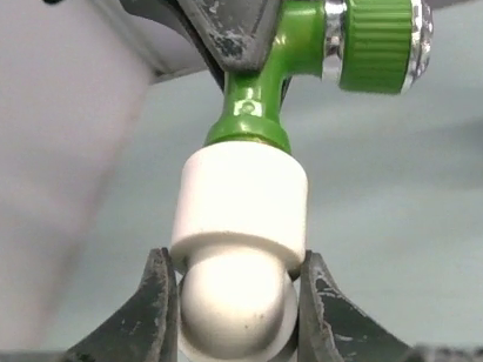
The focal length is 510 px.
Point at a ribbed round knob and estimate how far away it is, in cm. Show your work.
Pixel: (389, 17)
Edge pixels: (343, 36), (430, 41)
Apparent span = sqrt((430 - 343)^2 + (41 - 36)^2) = 87 px
Physical span ≈ 3.0 cm
Depth = focal length * physical span / apparent span = 510 * 3.0 / 87 = 17.6 cm
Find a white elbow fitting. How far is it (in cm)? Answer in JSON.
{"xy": [236, 250], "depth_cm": 12.7}
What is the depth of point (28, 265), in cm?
77.7
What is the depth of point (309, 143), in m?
0.706
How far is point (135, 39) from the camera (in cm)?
99.5
